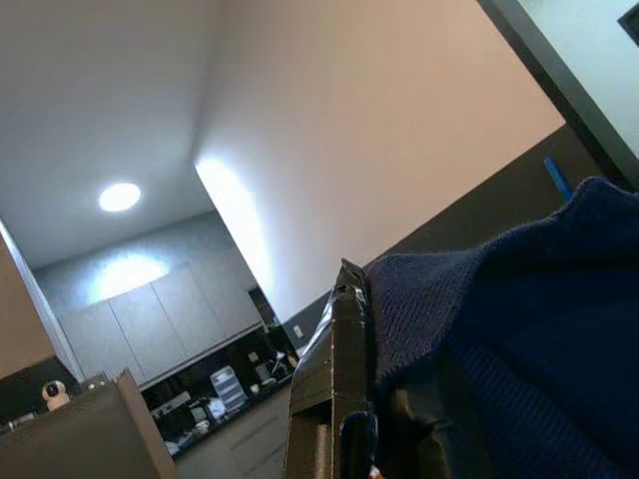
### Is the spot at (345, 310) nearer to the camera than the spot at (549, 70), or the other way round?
spot at (345, 310)

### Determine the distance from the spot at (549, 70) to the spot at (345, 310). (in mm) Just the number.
906

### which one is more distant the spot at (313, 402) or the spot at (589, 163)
spot at (589, 163)

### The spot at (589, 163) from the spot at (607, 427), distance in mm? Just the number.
827

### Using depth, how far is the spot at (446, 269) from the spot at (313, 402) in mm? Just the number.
33

